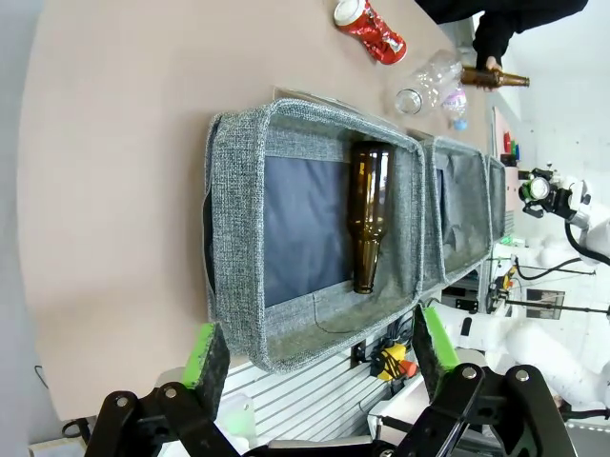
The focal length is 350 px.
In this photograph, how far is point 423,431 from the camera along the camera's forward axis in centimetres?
8.1

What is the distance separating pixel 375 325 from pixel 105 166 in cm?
31.1

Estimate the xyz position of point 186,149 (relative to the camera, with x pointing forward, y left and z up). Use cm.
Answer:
(27.5, 10.0, 7.2)

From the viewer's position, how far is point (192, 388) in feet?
0.353

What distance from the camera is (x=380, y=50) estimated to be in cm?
44.8

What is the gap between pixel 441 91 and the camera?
1.695 feet

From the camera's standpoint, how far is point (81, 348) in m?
0.215

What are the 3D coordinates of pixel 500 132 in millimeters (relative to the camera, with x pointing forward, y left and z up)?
(1776, -1166, 601)

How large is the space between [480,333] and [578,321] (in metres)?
2.675

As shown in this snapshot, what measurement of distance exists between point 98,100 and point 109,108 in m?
0.011

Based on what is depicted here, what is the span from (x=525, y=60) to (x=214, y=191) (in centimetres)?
356.5

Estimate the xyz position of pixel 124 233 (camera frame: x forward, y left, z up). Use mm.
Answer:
(241, 138, 0)

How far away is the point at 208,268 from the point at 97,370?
0.127 meters

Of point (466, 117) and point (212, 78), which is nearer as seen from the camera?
point (212, 78)

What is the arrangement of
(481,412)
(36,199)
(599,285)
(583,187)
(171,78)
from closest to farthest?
1. (481,412)
2. (36,199)
3. (171,78)
4. (583,187)
5. (599,285)

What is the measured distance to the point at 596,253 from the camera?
26.85 inches

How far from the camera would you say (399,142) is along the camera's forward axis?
0.405 meters

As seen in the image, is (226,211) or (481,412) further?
(226,211)

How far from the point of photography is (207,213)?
10.68 inches

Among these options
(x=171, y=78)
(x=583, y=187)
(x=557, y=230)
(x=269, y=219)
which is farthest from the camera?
(x=557, y=230)

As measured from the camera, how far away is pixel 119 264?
0.785 feet

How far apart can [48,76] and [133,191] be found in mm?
115

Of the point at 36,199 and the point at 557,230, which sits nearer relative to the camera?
the point at 36,199
